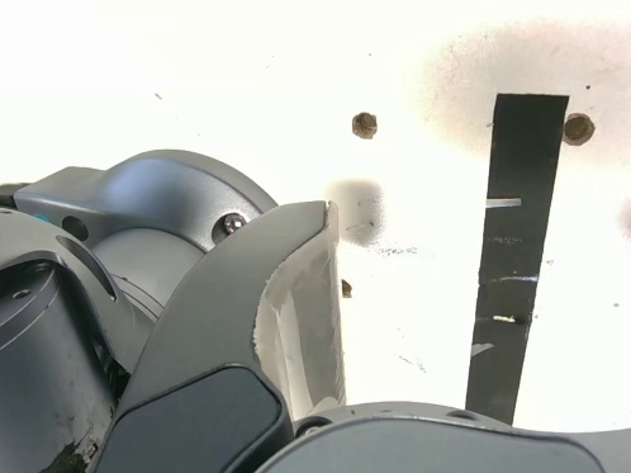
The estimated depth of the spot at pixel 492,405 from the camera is 20.5 cm.
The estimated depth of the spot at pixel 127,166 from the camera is 19.6 cm.
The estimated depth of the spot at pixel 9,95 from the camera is 21.2 cm.
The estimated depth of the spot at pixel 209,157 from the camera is 19.3 cm.
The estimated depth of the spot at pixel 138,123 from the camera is 19.7 cm.
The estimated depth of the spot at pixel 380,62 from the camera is 15.6 cm.
